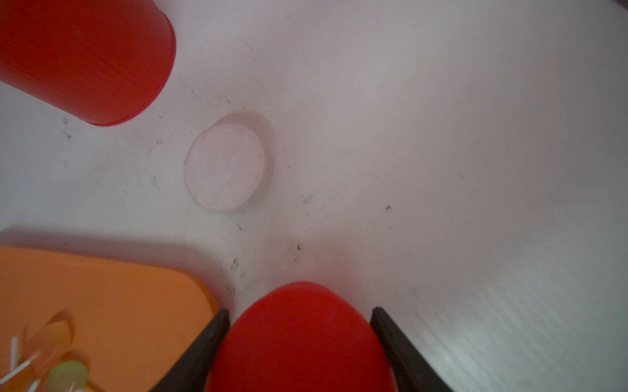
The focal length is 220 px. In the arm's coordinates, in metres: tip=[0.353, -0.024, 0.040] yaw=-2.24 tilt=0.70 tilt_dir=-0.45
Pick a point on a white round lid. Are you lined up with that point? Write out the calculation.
White round lid: at (225, 166)
Where the gripper would land if lowered vertically: (305, 320)
Offset right in the image ≈ -0.053 m
Offset up in the image ≈ 0.074 m
Image right, in the arm's axes = (cos(yaw), sin(yaw)) = (cos(-2.24), sin(-2.24)) = (-0.620, -0.784)
Image up, in the arm's axes = (-sin(yaw), cos(yaw)) = (0.784, -0.620)
Move = offset right × image right + offset up × image up = -0.053 × (-0.620, -0.784) + 0.074 × (0.784, -0.620) = (0.091, -0.004) m
New position = tip + move = (0.353, -0.024) + (0.091, -0.004) = (0.444, -0.028) m
Length of the move = √(0.091² + (-0.004)²) = 0.091 m
Lined up (within 0.02 m)? 0.091 ≥ 0.02, so no
